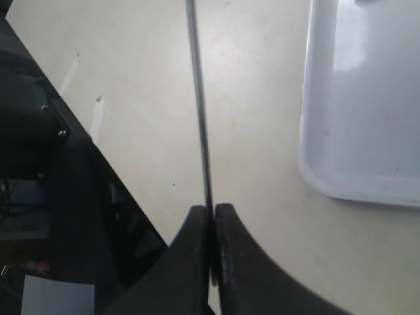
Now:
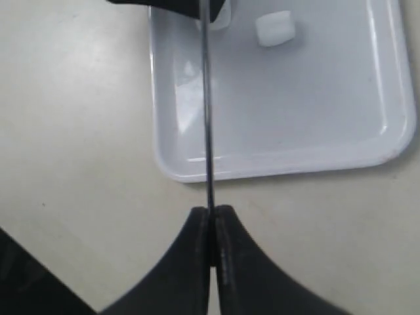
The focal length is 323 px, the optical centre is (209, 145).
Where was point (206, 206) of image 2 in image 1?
[354, 230]
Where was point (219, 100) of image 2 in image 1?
[391, 106]
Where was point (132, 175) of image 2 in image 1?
[267, 176]
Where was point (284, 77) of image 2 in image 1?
out of view
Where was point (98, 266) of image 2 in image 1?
hidden
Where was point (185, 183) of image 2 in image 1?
[330, 197]
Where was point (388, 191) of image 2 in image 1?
out of view
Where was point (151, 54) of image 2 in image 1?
[308, 45]
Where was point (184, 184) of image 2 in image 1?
[329, 198]
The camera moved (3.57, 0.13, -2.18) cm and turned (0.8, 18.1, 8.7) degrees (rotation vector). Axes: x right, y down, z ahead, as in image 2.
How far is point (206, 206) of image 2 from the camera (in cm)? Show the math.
Same point in image 1: (354, 230)
Lens distortion: small
Corrected for the turn = (354, 230) rotated by (-0.8, -18.1, -8.7) degrees = (254, 214)
Shift in x = 254 − 206 = 48 px
Pixels from centre = 254 − 209 = 45 px
Depth = (focal length × move right − pixels from centre × move ahead) ÷ shift = (323 × 3.57 − 45 × (-2.18)) ÷ 48 = (1153.11 − (-98.1)) ÷ 48 = 1251.21 ÷ 48 = 26.1 cm
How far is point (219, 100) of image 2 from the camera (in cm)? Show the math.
Same point in image 1: (391, 106)
Lens distortion: small
Corrected for the turn = (391, 106) rotated by (-0.8, -18.1, -8.7) degrees = (267, 98)
Shift in x = 267 − 219 = 48 px
Pixels from centre = 267 − 209 = 58 px
Depth = (focal length × move right − pixels from centre × move ahead) ÷ shift = (323 × 3.57 − 58 × (-2.18)) ÷ 48 = (1153.11 − (-126.44)) ÷ 48 = 1279.55 ÷ 48 = 26.7 cm
